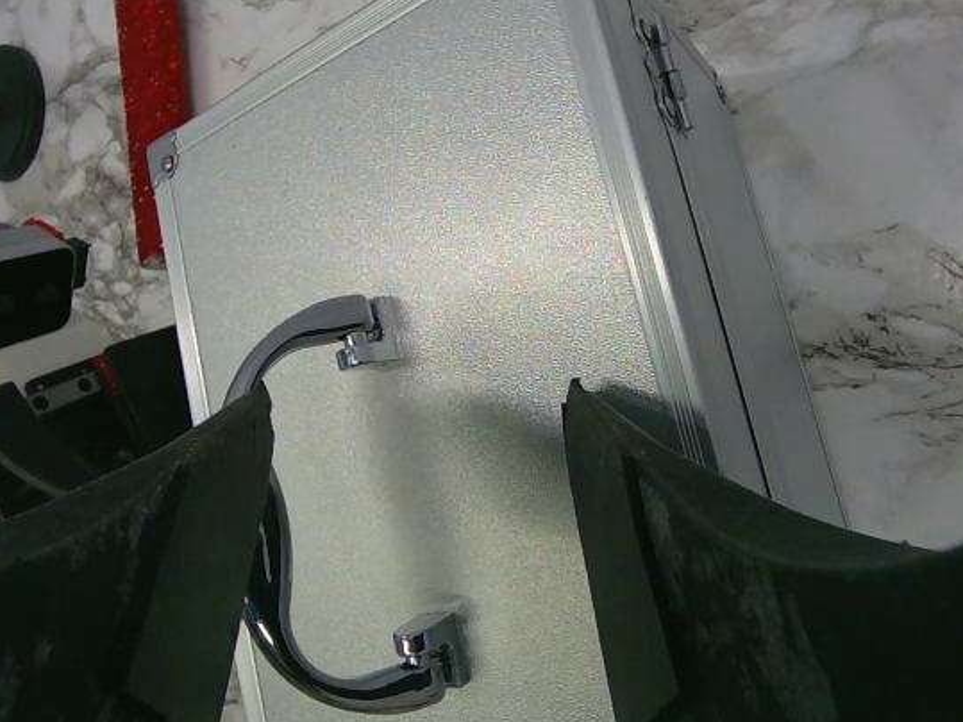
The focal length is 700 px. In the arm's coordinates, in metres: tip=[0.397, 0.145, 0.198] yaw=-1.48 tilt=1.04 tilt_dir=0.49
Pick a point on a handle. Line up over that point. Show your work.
Handle: pixel (427, 642)
Where the gripper would land: (471, 400)
Gap right in the picture ≈ -0.009 m
Gap up in the picture ≈ -0.056 m
Picture right, in the arm's axes = (cos(yaw), sin(yaw)) = (cos(-1.48), sin(-1.48)) = (0.091, -0.996)
Picture up, in the arm's axes = (-sin(yaw), cos(yaw)) = (0.996, 0.091)
Move = gap right * picture right + gap up * picture up = -0.009 * (0.091, -0.996) + (-0.056) * (0.996, 0.091) = (-0.057, 0.004) m
New position = tip + move = (0.397, 0.145) + (-0.057, 0.004) = (0.340, 0.149) m
Distance to move = sqrt((-0.057)^2 + 0.004^2) = 0.057 m
Lined up already (within 0.02 m)? 0.057 >= 0.02, so no
